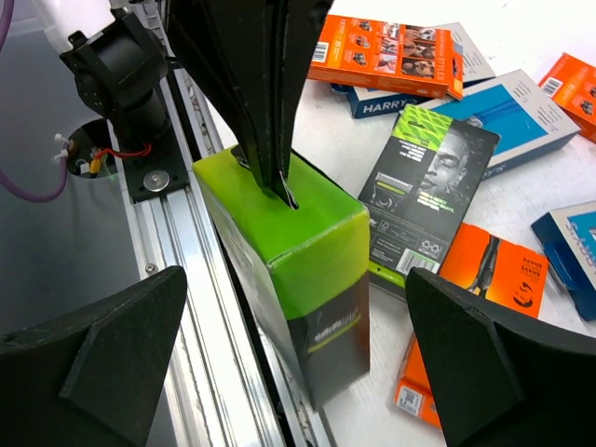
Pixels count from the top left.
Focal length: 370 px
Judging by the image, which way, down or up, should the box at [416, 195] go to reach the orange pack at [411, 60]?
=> Up
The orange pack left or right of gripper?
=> Right
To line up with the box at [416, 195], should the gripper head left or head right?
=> Right
